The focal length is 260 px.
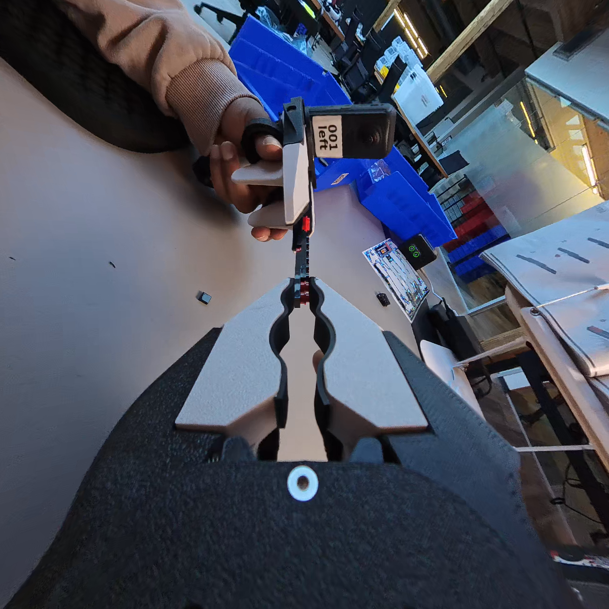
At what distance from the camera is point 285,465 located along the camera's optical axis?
52mm

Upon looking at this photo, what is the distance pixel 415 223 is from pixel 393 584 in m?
0.705

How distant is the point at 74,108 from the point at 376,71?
5290 millimetres

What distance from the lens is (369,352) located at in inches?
3.37

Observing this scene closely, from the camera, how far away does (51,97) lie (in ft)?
0.663

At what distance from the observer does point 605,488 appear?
3.718ft

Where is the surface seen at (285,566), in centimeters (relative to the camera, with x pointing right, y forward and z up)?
(-0.3, 4.0, -4.1)

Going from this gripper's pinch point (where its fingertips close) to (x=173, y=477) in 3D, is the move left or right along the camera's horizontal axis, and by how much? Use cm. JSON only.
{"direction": "left", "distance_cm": 2.6}

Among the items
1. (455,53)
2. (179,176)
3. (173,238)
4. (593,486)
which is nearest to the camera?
(173,238)

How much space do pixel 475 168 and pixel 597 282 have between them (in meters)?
5.756

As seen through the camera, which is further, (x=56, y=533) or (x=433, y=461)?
(x=56, y=533)

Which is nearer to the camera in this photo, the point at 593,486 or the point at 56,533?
the point at 56,533

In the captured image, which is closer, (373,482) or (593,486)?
(373,482)

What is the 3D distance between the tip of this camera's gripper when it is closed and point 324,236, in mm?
275

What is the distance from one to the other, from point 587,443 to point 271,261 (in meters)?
1.816

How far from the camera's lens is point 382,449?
0.200ft

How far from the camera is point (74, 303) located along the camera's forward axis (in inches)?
6.07

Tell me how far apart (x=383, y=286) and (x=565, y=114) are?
5715 millimetres

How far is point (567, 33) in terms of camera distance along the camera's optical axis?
3.689m

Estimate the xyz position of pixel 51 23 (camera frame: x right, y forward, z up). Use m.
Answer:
(-0.214, 0.216, 0.238)

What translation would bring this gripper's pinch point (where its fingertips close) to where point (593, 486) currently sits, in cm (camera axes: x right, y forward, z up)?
(125.7, 95.7, -80.3)

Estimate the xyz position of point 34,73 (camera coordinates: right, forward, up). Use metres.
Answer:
(-0.207, 0.196, 0.177)

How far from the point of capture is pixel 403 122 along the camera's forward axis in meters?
3.059

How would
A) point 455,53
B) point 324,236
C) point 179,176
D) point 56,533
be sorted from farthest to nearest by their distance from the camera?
1. point 455,53
2. point 324,236
3. point 179,176
4. point 56,533

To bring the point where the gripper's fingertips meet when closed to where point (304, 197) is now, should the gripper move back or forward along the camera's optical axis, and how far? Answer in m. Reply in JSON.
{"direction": "forward", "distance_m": 0.025}

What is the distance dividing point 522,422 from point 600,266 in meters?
3.814

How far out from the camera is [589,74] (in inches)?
134.24
